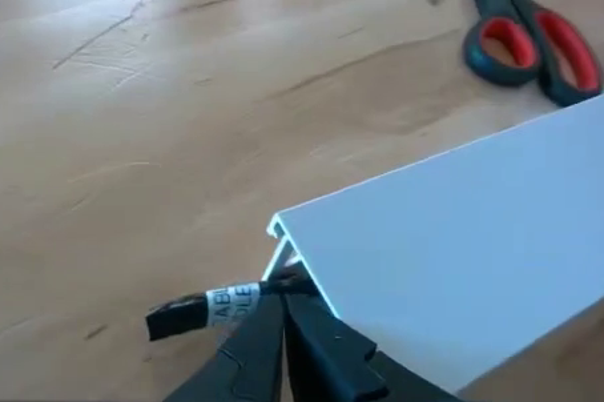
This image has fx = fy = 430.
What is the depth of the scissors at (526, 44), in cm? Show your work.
Real size ≈ 7.1 cm
Edges: (472, 27), (600, 69)
Size in the image = √((600 - 472)² + (69 - 27)²) = 135 px
Depth = focal length · real size / size in the image = 430 · 7.1 / 135 = 22.6 cm
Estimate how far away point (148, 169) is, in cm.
16.2
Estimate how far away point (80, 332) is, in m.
0.130
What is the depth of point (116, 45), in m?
0.191
